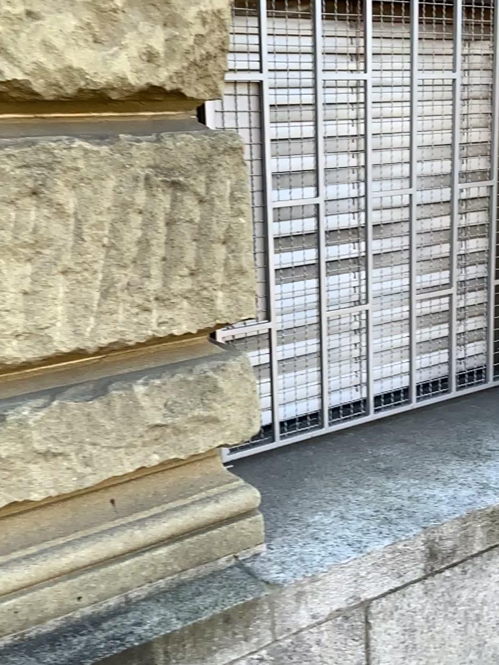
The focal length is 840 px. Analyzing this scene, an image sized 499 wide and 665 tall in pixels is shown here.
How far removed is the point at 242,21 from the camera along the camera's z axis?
226cm

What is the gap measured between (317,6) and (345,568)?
156 centimetres

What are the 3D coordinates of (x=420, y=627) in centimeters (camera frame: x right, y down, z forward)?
(44, 76, 220)

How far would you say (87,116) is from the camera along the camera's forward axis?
1.67 meters

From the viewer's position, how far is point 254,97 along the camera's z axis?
233cm

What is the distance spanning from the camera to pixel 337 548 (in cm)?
203

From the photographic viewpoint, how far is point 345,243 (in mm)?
2798

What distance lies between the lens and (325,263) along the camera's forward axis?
9.10 ft

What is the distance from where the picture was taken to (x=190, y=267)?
1.77 metres

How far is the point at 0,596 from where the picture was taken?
169 cm

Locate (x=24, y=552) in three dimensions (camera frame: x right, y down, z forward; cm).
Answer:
(-45, 44, 170)

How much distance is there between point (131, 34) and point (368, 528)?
130 centimetres

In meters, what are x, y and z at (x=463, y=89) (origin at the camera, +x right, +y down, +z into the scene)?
(0.75, -0.85, 2.92)

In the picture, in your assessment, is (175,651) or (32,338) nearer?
(32,338)

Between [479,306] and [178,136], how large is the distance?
69.5 inches

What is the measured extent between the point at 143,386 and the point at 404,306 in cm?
151

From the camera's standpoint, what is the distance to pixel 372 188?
9.25 ft

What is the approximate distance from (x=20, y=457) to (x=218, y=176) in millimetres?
705

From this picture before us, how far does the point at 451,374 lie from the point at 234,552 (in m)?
1.47
